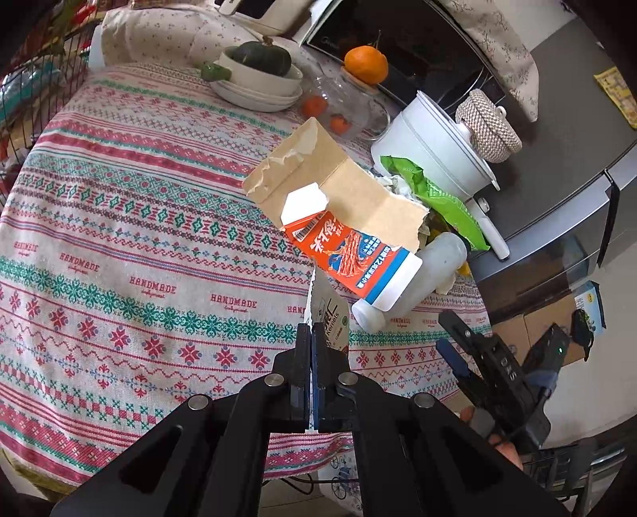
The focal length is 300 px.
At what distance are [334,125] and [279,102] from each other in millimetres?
119

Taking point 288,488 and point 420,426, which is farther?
point 288,488

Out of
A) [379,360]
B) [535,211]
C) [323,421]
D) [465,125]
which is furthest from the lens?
[535,211]

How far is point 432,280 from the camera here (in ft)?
1.001

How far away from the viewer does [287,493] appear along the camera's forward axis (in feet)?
1.385

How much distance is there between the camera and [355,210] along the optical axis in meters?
0.307

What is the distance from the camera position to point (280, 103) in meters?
0.370

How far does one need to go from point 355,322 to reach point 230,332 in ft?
0.467

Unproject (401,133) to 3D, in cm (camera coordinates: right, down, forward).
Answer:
(16.5, -26.5, 43.3)

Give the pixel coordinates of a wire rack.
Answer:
[35,92]

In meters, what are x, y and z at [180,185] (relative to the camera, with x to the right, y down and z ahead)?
(-0.144, -0.092, 0.244)

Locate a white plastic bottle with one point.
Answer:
(418,278)

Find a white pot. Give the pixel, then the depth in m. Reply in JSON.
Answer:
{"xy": [434, 147], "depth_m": 0.386}

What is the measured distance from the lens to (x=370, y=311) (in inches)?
11.38

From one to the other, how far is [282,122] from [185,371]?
1.316 ft

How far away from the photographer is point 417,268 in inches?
10.25

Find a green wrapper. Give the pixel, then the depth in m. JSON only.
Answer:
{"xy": [438, 195], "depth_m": 0.317}

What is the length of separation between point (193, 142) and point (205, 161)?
37mm

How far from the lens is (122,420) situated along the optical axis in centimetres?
13.0

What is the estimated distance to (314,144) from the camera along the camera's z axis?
10.82 inches

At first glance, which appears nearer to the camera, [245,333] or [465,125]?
[245,333]

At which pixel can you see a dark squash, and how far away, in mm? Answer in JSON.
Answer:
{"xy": [260, 65], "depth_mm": 328}

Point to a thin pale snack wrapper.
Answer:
(330, 314)
